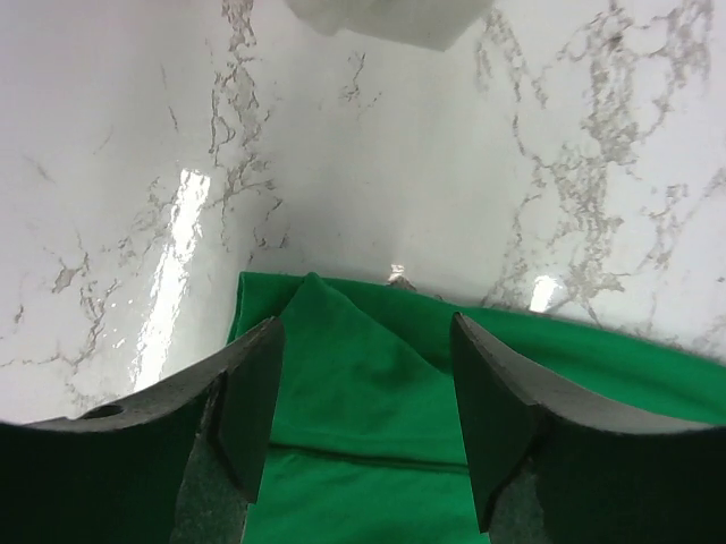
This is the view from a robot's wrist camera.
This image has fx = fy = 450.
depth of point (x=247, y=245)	7 in
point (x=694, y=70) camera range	8 in
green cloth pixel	(x=373, y=397)
